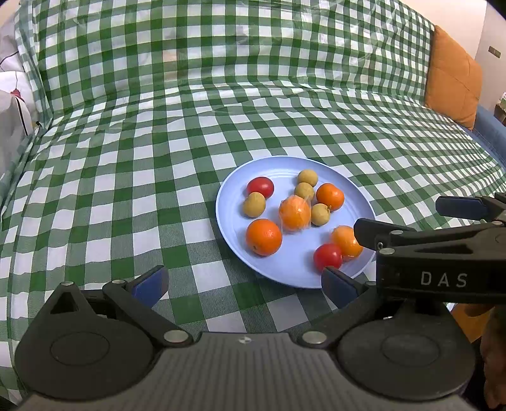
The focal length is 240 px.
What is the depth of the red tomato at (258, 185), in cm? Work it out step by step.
Physical span ≈ 3.3 cm
Edges: (248, 184), (274, 189)
Span in the image = √((274 - 248)² + (189 - 184)²) = 26 px
Distance = focal length × physical span / span in the image = 240 × 3.3 / 26 = 30.5 cm
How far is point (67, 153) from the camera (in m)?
0.322
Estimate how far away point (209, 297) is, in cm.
21.2
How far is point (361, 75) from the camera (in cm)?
62.2
